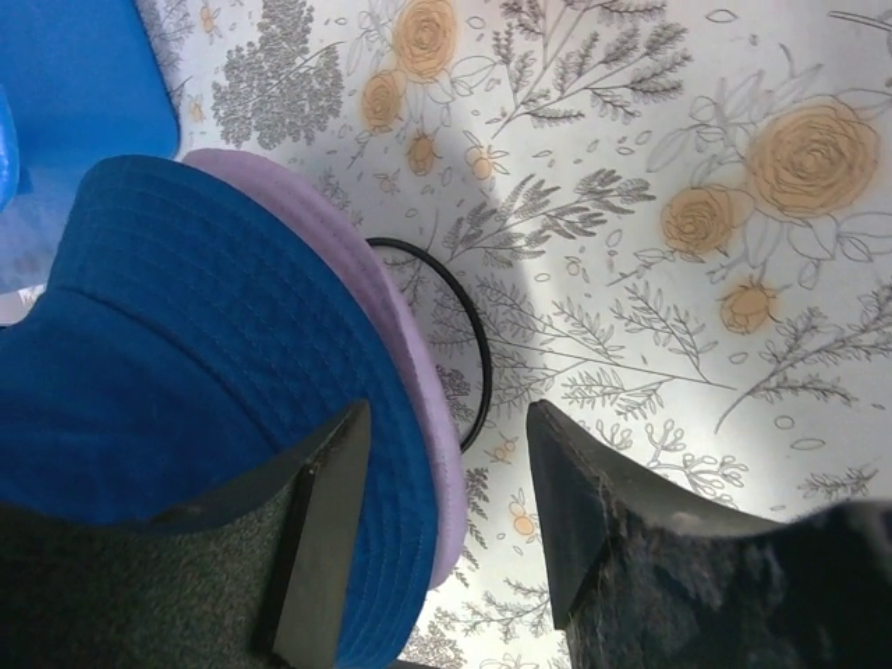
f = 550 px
By how much should the gripper move forward to bring its tips level with the lavender hat at (276,188)? 8.3 cm
Looking at this photo, what's the depth of the navy hat at (190,340)? 17.6 cm
Left or right: which way must the jaws travel to line up with the lavender hat at (276,188)? left
left or right of the jaws: the navy hat at (190,340) left
